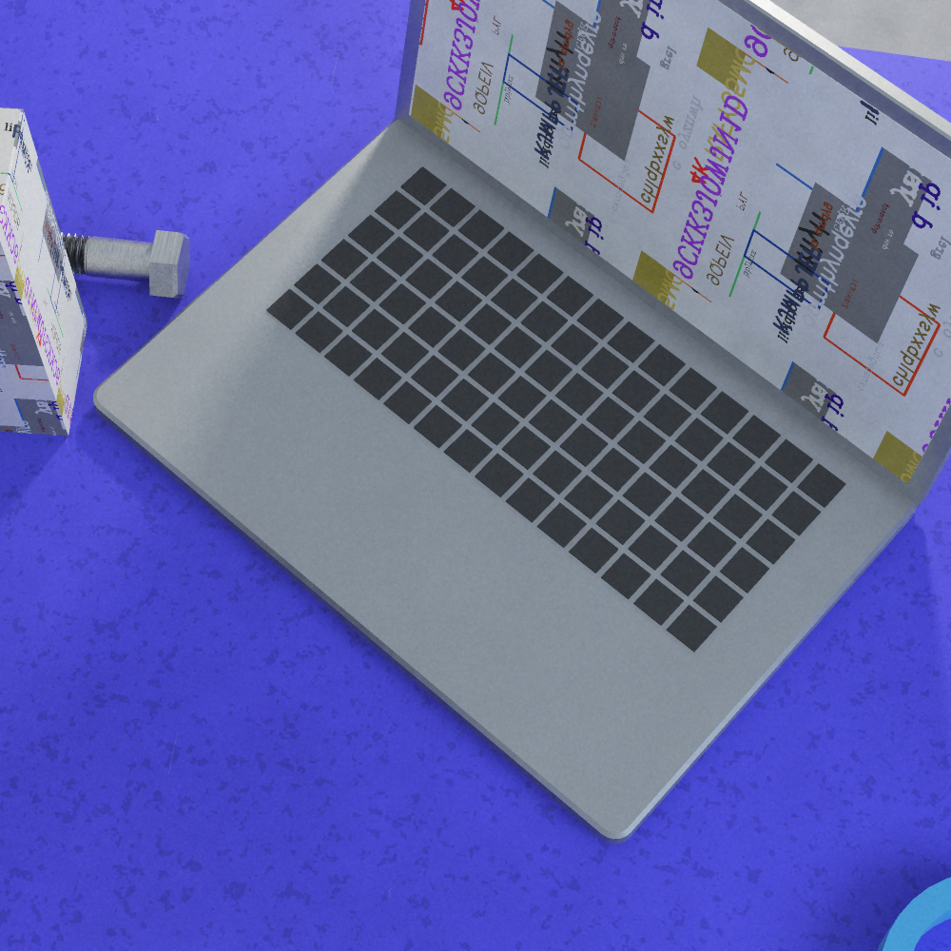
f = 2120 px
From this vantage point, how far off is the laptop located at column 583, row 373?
Looks like 1003 millimeters.
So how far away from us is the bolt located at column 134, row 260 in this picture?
It's 1014 millimeters away.
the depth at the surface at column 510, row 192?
Roughly 1041 millimeters from the viewpoint.
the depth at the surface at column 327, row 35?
Its depth is about 1105 millimeters.
